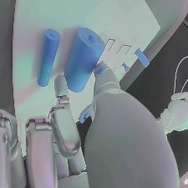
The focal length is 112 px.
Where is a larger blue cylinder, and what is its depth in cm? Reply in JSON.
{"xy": [84, 59], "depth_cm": 10.9}
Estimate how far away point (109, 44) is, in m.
0.15
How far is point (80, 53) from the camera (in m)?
0.11
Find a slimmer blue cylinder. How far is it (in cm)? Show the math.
Pixel: (48, 57)
Edge pixels: (45, 86), (52, 30)
Apparent size = √((52 - 45)² + (86 - 30)²) = 56 px
Real size ≈ 4.9 cm
Depth = focal length · real size / apparent size = 112 · 4.9 / 56 = 9.8 cm
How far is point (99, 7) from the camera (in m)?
0.10
